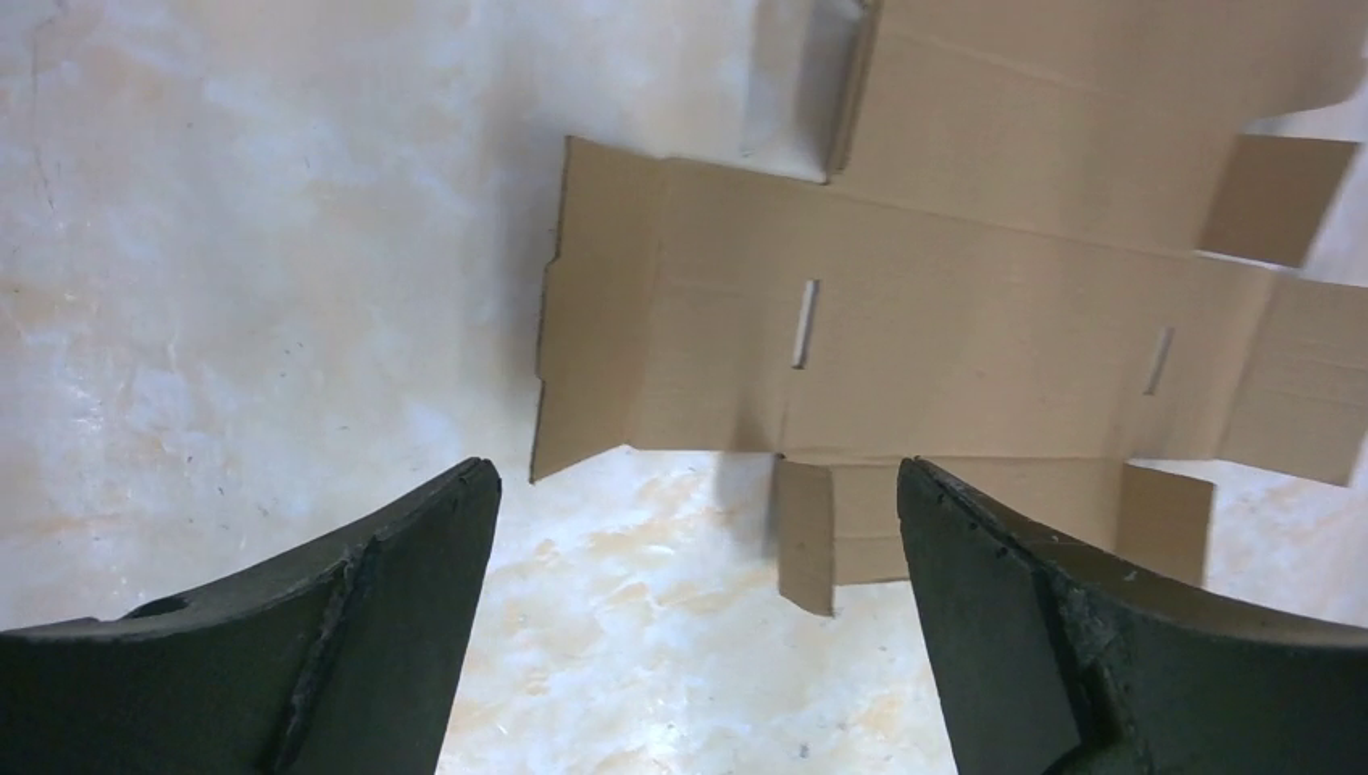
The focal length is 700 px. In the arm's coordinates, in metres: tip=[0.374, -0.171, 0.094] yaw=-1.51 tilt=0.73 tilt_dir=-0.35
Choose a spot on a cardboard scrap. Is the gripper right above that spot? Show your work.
Cardboard scrap: at (962, 307)
Where the gripper would land: (621, 406)
Gap right in the picture ~ 0.128 m
Gap up in the picture ~ 0.024 m
Picture right, in the arm's axes = (cos(yaw), sin(yaw)) = (cos(-1.51), sin(-1.51)) = (0.061, -0.998)
Picture up, in the arm's axes = (-sin(yaw), cos(yaw)) = (0.998, 0.061)
Move = gap right * picture right + gap up * picture up = 0.128 * (0.061, -0.998) + 0.024 * (0.998, 0.061) = (0.032, -0.126) m
Goal = tip + move = (0.374, -0.171) + (0.032, -0.126) = (0.406, -0.297) m
Length of the move = sqrt(0.032**2 + (-0.126)**2) = 0.130 m
Lined up (within 0.02 m)? 0.130 >= 0.02, so no
